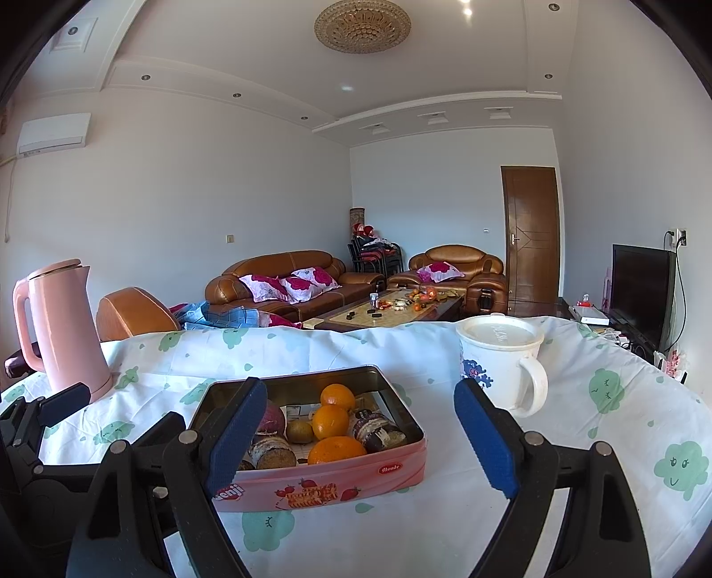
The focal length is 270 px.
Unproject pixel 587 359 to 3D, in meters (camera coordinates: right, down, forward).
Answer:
(0.301, 0.070, 0.263)

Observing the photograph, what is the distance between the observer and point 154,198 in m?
1.910

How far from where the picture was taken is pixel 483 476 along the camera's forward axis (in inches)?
7.19

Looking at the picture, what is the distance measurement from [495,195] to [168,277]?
440.0 centimetres

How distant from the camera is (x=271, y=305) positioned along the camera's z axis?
2.205 metres

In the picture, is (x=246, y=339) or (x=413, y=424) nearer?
(x=413, y=424)

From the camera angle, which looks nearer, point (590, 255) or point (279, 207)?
point (590, 255)

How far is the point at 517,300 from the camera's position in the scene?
3.753 m

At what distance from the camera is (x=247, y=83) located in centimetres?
204.6

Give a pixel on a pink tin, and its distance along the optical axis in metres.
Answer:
(321,482), 0.164 metres

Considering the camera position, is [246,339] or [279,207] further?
[279,207]

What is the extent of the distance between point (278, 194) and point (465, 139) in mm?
3020

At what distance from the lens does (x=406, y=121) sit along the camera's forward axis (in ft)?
11.106

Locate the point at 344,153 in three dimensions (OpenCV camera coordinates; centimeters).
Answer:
(-25.9, -277.2, 439.6)

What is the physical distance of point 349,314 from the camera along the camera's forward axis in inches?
73.36

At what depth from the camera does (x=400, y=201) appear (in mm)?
4298

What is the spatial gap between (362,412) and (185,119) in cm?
327.2

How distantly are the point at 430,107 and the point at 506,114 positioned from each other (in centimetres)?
112.0

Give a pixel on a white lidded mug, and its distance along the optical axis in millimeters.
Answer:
[503,355], 228 millimeters
